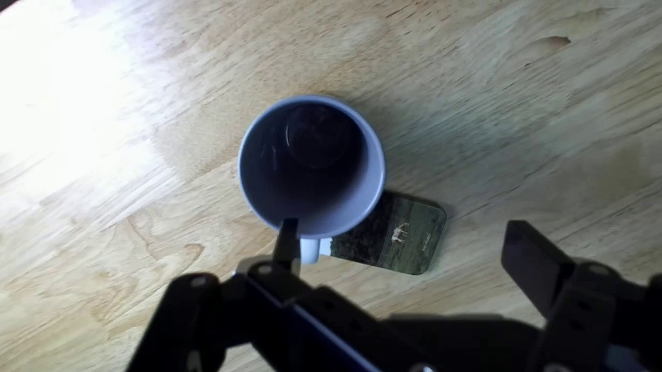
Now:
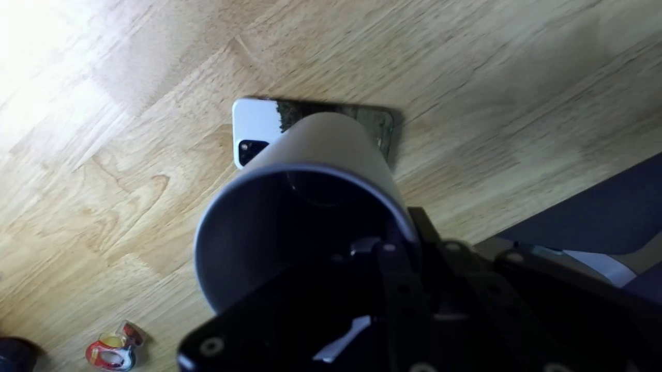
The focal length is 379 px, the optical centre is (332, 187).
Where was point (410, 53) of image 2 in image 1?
[468, 154]
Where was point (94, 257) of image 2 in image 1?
[95, 326]
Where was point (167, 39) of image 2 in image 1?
[237, 113]
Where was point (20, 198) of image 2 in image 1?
[34, 253]
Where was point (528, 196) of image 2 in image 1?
hidden
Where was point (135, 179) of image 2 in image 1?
[167, 245]
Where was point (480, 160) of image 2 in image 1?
hidden
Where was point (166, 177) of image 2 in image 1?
[201, 247]
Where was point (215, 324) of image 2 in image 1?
on the gripper
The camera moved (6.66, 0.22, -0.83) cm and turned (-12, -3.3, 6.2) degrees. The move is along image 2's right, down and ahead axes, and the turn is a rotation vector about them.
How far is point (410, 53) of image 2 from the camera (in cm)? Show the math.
Same point in image 1: (468, 154)
Lens distortion: small
Without the rotation = (468, 154) rotated by (12, 3.3, -6.2) degrees = (491, 53)
Shift in x = 491 - 410 = 81 px
Pixels from centre = 491 - 332 = 159 px
Depth = (focal length · move right - pixels from centre · move ahead) / shift = (379 · 6.66 - 159 · (-0.83)) / 81 = (2524.14 - (-131.97)) / 81 = 2656.11 / 81 = 32.8 cm
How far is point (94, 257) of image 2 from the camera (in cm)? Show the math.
Same point in image 1: (95, 326)
Lens distortion: small
Without the rotation = (95, 326) rotated by (12, 3.3, -6.2) degrees = (147, 260)
Shift in x = 147 - 94 = 53 px
Pixels from centre = 147 - 332 = -185 px
Depth = (focal length · move right - pixels from centre · move ahead) / shift = (379 · 6.66 - (-185) · (-0.83)) / 53 = (2524.14 - 153.55) / 53 = 2370.59 / 53 = 44.7 cm
